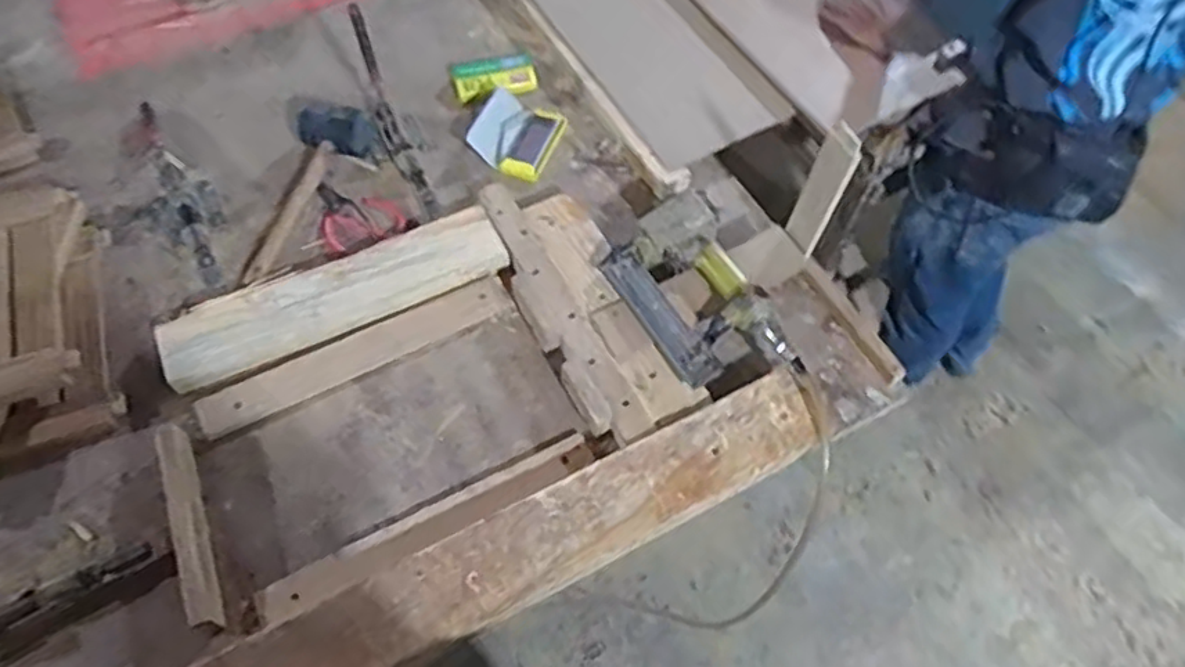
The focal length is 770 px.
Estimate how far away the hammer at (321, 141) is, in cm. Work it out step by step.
Edges: (298, 96), (242, 286)
True size across the view ≈ 27.0 cm
Apparent size = sqrt((298 - 242)^2 + (286 - 96)^2) = 198 px
Depth = focal length * true size / apparent size = 770 * 27.0 / 198 = 105.0 cm
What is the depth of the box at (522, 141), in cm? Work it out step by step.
Edges: (476, 114), (551, 155)
True size across the view ≈ 12.4 cm
Apparent size = sqrt((551 - 476)^2 + (155 - 114)^2) = 85 px
Depth = focal length * true size / apparent size = 770 * 12.4 / 85 = 112.3 cm
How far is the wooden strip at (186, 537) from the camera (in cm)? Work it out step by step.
Edges: (168, 422), (207, 623)
True size across the view ≈ 21.6 cm
Apparent size = sqrt((207 - 168)^2 + (623 - 422)^2) = 205 px
Depth = focal length * true size / apparent size = 770 * 21.6 / 205 = 81.1 cm
